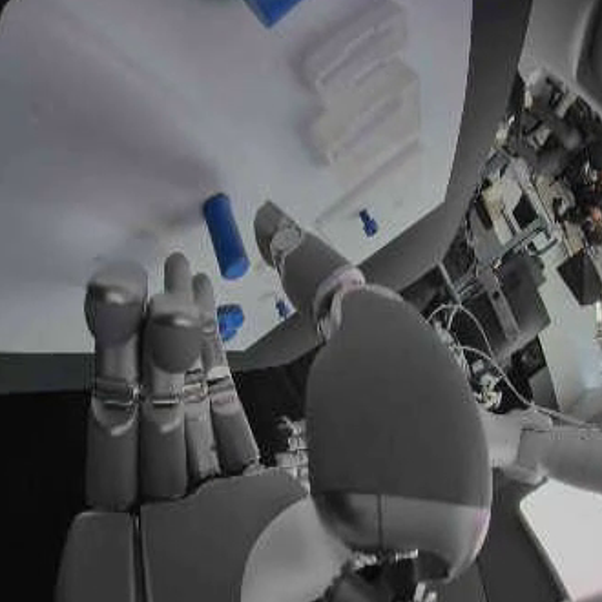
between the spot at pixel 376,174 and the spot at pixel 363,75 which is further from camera spot at pixel 376,174
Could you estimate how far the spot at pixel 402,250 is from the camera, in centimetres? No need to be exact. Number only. 42
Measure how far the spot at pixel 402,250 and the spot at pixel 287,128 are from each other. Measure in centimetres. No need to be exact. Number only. 35
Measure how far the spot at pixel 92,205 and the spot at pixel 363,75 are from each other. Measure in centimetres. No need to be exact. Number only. 16
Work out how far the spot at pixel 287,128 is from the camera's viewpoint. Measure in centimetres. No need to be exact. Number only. 13
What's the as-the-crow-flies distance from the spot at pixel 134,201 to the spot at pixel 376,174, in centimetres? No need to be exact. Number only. 18
